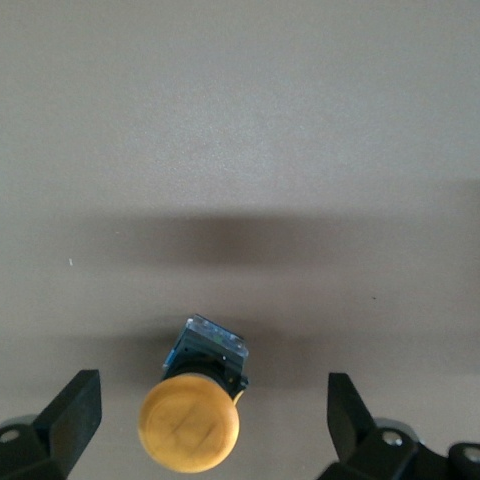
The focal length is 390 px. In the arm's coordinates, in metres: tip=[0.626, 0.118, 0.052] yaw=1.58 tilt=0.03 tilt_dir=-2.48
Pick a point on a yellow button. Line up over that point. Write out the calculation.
Yellow button: at (193, 412)
Where the gripper would land: (218, 382)
Gap right in the picture ≈ -0.007 m
Gap up in the picture ≈ -0.002 m
Picture right, in the arm's axes = (cos(yaw), sin(yaw)) = (cos(1.58), sin(1.58)) = (-0.009, 1.000)
Picture up, in the arm's axes = (-sin(yaw), cos(yaw)) = (-1.000, -0.009)
Move = gap right · picture right + gap up · picture up = -0.007 · (-0.009, 1.000) + (-0.002) · (-1.000, -0.009) = (0.002, -0.007) m
Target = tip + move = (0.626, 0.118) + (0.002, -0.007) = (0.628, 0.111) m
Distance to move = √(0.002² + (-0.007)²) = 0.007 m
Lined up before moving (within 0.02 m)? 0.007 < 0.02, so yes
